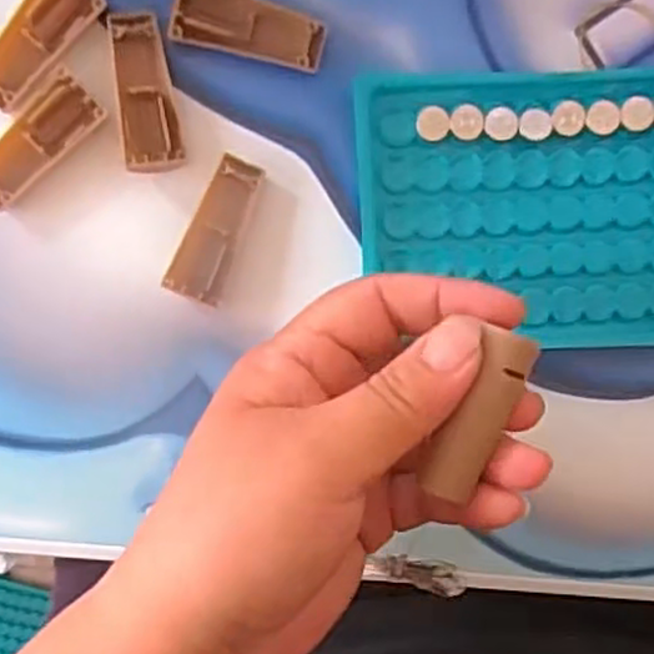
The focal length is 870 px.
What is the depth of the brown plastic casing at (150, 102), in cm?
28.5
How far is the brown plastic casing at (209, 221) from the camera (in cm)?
29.5
